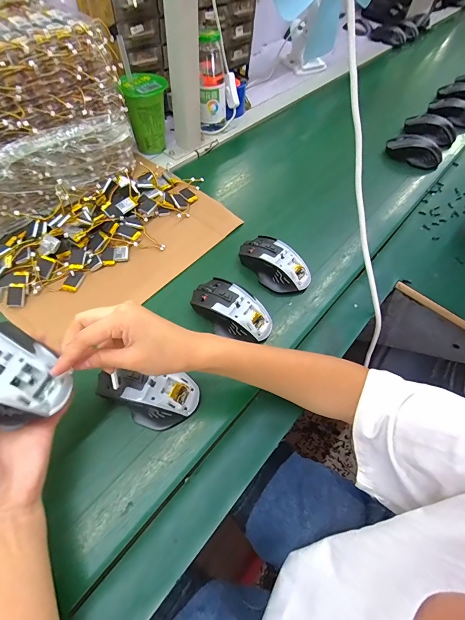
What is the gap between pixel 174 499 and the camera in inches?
12.31

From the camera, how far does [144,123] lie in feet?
1.947

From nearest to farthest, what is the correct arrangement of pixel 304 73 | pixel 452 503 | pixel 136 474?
pixel 452 503, pixel 136 474, pixel 304 73

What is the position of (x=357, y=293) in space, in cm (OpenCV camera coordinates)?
(18.6, -2.5, 46.8)

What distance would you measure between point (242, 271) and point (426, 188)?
1.477ft

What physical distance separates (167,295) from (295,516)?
0.345 metres

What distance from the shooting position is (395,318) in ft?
1.803

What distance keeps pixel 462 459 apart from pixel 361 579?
0.150 meters

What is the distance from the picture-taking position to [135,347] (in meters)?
0.269

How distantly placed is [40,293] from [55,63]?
0.989 feet

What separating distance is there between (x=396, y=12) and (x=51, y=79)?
1.519 meters

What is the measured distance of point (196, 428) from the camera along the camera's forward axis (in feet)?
1.172

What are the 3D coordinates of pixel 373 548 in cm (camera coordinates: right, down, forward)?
(12.7, 21.6, 28.4)

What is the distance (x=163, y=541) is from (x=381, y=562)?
0.648ft

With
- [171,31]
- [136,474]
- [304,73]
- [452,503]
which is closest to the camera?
[452,503]

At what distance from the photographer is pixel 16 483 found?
25.5 centimetres

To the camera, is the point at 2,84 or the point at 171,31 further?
the point at 171,31

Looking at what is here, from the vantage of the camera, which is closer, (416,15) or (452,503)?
(452,503)

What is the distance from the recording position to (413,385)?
33.2 centimetres

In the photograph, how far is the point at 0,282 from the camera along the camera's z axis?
0.438 metres

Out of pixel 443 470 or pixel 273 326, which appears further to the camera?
pixel 273 326

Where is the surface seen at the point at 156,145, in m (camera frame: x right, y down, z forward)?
(-0.153, -0.333, 0.633)

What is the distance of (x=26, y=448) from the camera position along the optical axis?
0.896ft
